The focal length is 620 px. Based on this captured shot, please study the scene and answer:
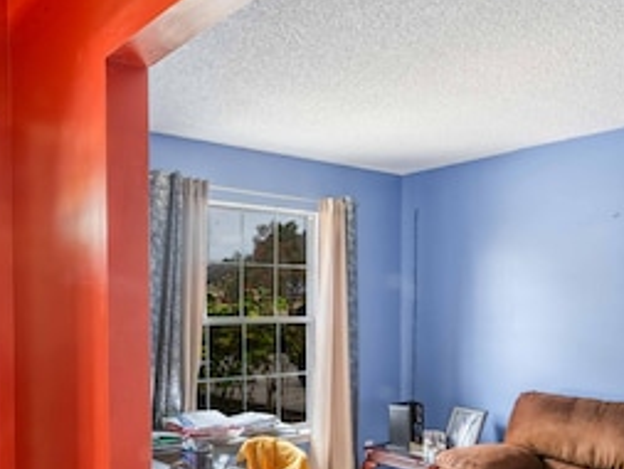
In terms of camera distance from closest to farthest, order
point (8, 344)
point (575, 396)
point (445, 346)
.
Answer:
point (8, 344) → point (575, 396) → point (445, 346)

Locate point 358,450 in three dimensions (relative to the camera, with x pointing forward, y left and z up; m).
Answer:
(4.63, -0.34, -1.68)

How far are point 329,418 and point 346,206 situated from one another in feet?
5.11

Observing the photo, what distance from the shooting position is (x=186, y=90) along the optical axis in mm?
3187

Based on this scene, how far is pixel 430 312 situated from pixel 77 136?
12.3 ft

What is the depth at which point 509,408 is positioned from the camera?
440cm

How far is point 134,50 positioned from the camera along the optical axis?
4.98 ft

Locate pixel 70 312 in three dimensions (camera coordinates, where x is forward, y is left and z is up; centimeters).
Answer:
(172, 71, -23)

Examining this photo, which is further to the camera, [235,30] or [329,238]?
[329,238]

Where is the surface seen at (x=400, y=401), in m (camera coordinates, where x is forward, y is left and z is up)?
(5.06, -0.70, -1.39)

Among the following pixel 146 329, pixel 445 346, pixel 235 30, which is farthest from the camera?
pixel 445 346

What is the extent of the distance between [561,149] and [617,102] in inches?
30.2

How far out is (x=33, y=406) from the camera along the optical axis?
194cm

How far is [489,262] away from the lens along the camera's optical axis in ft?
15.3

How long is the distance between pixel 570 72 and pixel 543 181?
138 cm

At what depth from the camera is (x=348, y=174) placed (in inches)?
195

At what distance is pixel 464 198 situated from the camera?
4.88 meters

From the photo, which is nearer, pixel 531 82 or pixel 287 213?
pixel 531 82

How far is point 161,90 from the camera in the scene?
10.4 ft

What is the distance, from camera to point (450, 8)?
2488 millimetres

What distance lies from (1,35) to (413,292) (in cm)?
368

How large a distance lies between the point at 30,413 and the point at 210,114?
82.9 inches
